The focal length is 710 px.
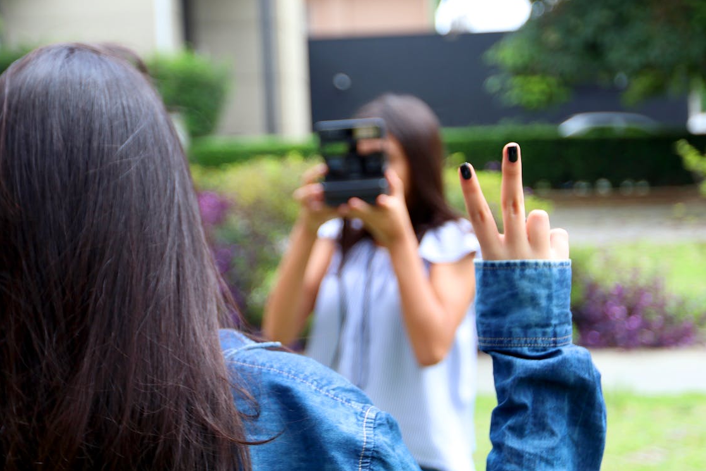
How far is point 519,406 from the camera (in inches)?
34.8

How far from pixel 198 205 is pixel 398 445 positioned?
450 mm

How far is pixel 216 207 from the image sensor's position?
5.49 m

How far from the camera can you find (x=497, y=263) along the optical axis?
0.91 meters

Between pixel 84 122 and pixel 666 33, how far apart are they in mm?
13956

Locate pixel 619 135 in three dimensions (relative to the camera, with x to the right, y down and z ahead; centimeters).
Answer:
(599, -226, 1602)

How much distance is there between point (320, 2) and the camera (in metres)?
31.6

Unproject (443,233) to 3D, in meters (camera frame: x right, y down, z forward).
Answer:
(0.26, -0.01, 2.06)

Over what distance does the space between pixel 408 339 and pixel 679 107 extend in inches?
958

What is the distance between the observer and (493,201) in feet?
16.5

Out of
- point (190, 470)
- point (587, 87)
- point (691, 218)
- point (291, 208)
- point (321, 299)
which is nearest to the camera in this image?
point (190, 470)

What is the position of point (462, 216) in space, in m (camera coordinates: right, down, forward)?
(0.33, -0.06, 2.15)

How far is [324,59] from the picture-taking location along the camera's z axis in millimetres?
21814

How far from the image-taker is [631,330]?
18.4 ft

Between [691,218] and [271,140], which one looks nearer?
[691,218]

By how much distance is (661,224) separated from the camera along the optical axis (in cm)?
1117

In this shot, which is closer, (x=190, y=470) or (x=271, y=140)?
(x=190, y=470)

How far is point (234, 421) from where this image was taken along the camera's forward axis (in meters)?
0.93

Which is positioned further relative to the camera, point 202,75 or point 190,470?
point 202,75

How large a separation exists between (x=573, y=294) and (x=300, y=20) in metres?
15.7

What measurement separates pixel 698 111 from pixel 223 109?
2397 centimetres

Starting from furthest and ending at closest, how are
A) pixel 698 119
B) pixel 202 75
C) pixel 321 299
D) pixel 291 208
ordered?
pixel 698 119 → pixel 202 75 → pixel 291 208 → pixel 321 299

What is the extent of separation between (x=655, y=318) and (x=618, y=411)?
1.85 m
